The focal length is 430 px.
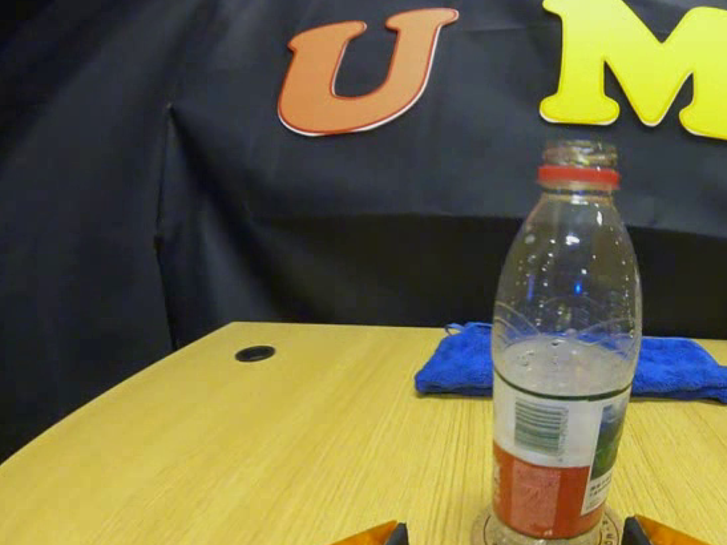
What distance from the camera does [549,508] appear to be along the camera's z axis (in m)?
0.139

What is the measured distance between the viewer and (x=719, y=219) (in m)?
0.443

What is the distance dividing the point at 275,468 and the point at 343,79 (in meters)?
0.606

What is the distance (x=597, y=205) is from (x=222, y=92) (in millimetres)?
751

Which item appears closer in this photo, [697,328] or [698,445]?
[698,445]

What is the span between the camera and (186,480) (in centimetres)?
25.8

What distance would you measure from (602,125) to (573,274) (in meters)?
0.505

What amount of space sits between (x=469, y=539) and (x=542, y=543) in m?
0.044

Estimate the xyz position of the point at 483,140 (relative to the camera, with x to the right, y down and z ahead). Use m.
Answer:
(0.149, -0.214, 0.557)

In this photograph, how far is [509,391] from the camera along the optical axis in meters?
0.146

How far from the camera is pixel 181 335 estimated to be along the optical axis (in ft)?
2.472

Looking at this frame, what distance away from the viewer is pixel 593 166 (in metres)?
0.133

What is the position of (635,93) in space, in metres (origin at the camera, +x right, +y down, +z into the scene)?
(0.346, -0.322, 0.478)

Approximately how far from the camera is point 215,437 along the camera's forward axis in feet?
1.043

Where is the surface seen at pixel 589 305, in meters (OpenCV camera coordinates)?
(0.075, 0.011, 0.128)

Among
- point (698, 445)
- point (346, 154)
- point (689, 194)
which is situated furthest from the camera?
point (346, 154)

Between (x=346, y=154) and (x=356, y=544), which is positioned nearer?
(x=356, y=544)

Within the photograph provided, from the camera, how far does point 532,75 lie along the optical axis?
0.530 m

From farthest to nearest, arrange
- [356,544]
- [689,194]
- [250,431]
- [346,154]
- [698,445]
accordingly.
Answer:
[346,154] > [689,194] > [250,431] > [698,445] > [356,544]

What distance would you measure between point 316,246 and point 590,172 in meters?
0.533

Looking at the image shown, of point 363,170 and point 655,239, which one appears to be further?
point 363,170

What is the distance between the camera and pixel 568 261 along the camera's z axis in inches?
5.18

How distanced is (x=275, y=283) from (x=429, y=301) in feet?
0.832
